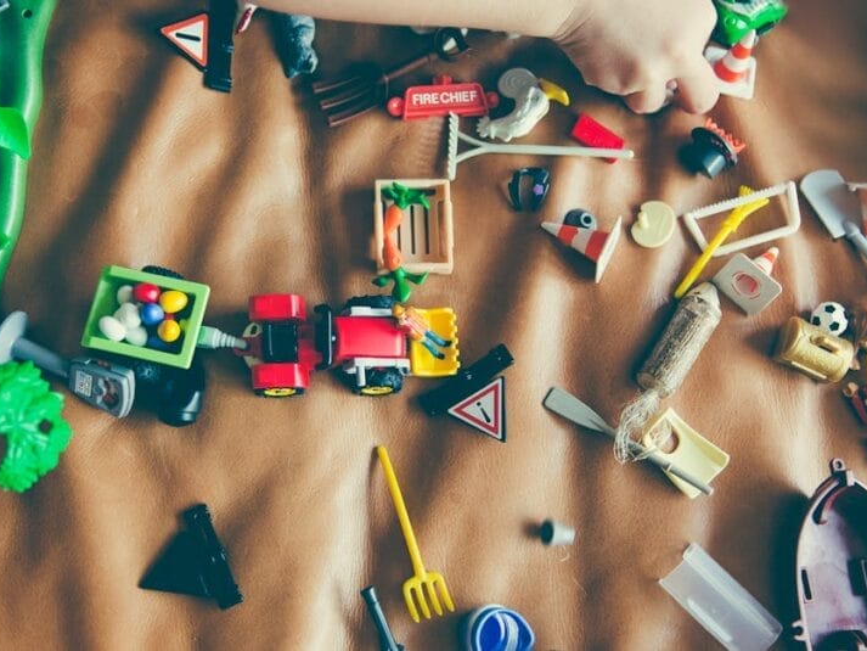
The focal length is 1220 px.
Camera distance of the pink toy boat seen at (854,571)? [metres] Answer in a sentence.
The estimated depth of the pink toy boat seen at (854,571) from the camera is 0.463 metres.

